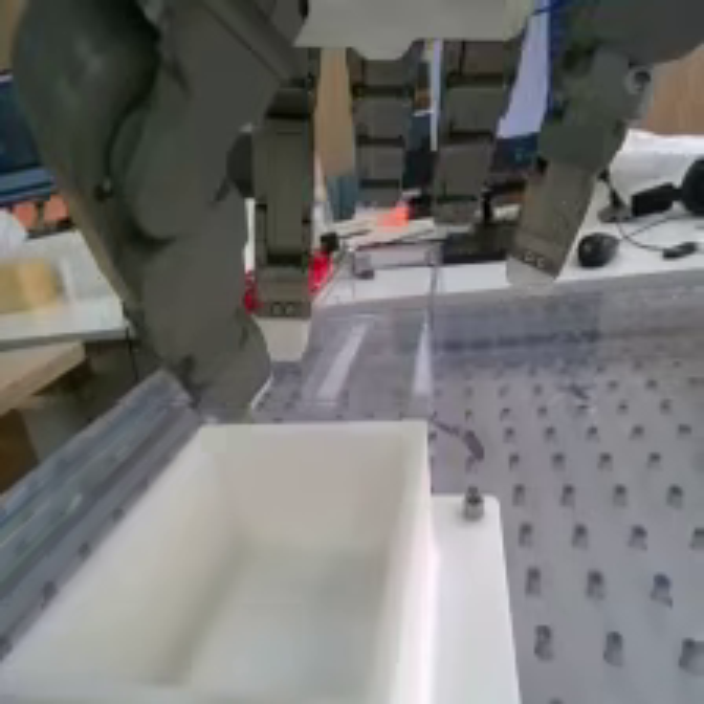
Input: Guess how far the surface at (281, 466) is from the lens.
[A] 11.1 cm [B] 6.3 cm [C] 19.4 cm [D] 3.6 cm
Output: [C] 19.4 cm
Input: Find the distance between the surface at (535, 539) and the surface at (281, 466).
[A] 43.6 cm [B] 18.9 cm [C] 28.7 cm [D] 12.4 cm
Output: [D] 12.4 cm
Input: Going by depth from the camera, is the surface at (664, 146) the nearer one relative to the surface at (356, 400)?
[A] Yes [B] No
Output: [B] No
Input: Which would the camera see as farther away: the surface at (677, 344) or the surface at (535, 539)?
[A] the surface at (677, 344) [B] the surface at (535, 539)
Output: [A] the surface at (677, 344)
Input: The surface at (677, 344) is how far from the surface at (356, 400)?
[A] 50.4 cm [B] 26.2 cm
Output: [B] 26.2 cm
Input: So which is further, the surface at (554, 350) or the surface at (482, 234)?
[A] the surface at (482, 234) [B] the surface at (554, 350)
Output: [A] the surface at (482, 234)
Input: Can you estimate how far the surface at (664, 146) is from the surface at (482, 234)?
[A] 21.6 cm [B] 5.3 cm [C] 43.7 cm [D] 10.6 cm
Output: [C] 43.7 cm
